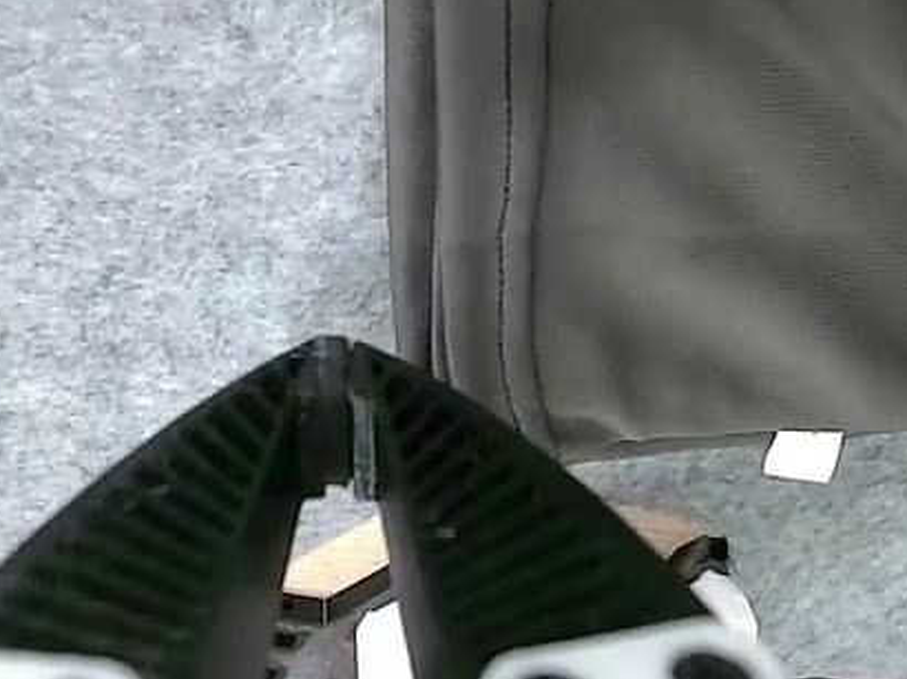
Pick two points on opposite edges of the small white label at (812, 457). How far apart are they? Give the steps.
True span ≈ 1.8 cm
Edges: (764, 457), (839, 457)
Apparent span = 839 - 764 = 75 px
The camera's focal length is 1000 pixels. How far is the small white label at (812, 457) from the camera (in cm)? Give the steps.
Depth = focal length * true span / apparent span = 1000 * 1.8 / 75 = 24.0 cm
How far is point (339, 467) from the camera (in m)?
0.121
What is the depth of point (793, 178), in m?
0.184
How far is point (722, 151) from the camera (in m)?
0.180
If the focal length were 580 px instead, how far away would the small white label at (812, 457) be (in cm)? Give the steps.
Depth = focal length * true span / apparent span = 580 * 1.8 / 75 = 13.9 cm
